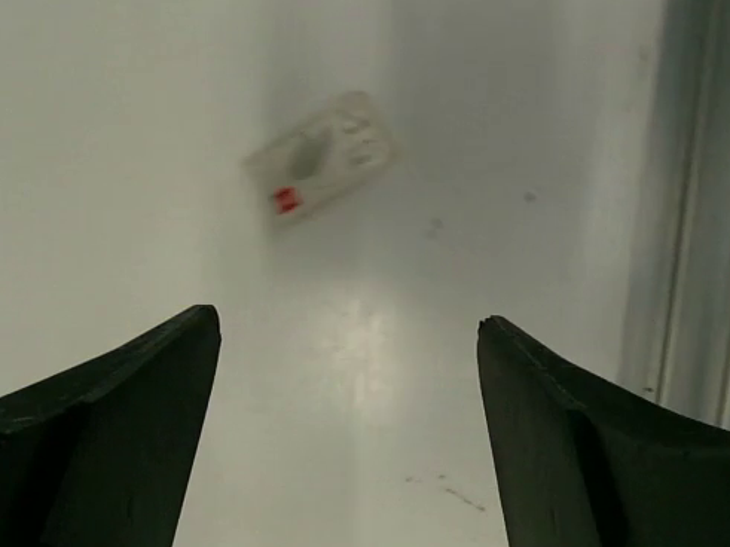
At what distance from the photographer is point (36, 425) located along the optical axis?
7.5cm

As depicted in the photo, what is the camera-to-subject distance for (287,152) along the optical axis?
0.23 metres

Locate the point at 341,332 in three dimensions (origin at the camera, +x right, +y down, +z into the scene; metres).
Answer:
(-0.010, 0.026, 0.258)

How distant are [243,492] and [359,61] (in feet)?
0.67

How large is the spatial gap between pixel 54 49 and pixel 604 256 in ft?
0.80

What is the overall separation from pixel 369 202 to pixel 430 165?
2.9 centimetres

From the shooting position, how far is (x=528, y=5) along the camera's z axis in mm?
223

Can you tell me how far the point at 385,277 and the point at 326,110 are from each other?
0.241ft

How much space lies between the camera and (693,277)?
0.24m

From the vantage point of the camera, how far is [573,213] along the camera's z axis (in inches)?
9.43

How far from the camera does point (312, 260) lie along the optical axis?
0.824 feet

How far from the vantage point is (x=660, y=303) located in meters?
0.25

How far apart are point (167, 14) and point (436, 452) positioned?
220 mm

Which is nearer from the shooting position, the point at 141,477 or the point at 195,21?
the point at 141,477

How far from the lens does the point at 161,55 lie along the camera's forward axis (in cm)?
23.6

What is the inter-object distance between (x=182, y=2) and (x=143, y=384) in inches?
7.20

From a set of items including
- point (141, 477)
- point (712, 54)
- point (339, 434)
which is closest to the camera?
point (141, 477)

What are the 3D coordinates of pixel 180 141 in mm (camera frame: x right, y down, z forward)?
(-77, -55, 243)

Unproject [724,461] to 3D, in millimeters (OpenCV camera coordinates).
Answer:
(29, 15, 47)

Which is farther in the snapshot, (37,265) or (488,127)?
(37,265)

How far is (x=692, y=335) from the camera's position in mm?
248

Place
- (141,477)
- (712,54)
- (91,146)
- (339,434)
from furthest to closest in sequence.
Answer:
(339,434) → (91,146) → (712,54) → (141,477)

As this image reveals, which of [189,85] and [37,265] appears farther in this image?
[37,265]
